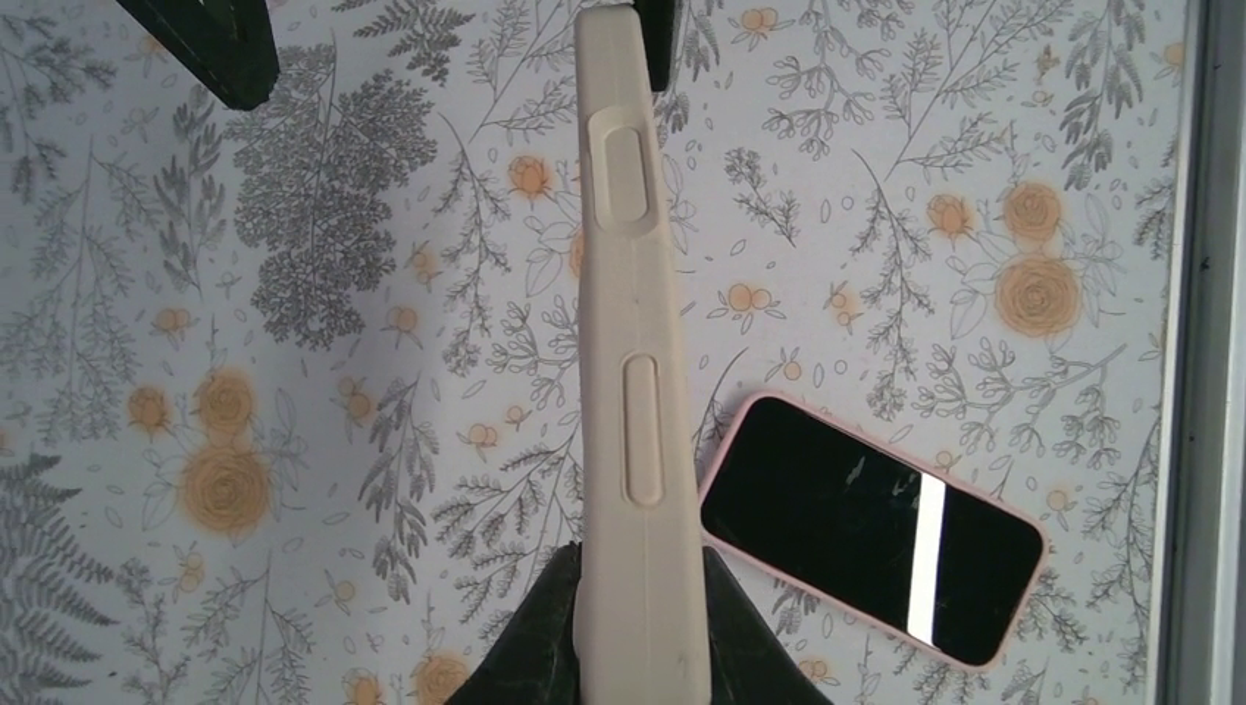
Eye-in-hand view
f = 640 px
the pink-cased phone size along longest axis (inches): 6
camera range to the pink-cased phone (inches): 11
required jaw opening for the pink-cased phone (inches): 3
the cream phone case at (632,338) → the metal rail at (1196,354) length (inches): 14
